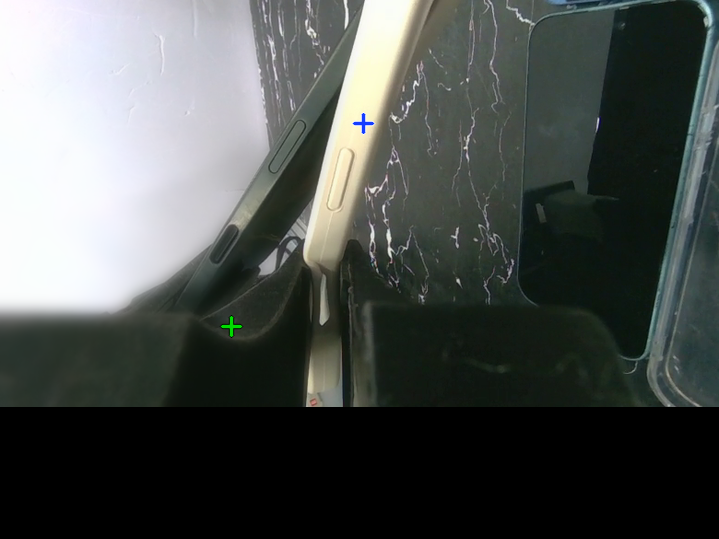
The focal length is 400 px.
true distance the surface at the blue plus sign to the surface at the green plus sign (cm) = 5
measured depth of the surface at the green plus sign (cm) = 7
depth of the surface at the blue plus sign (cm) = 10
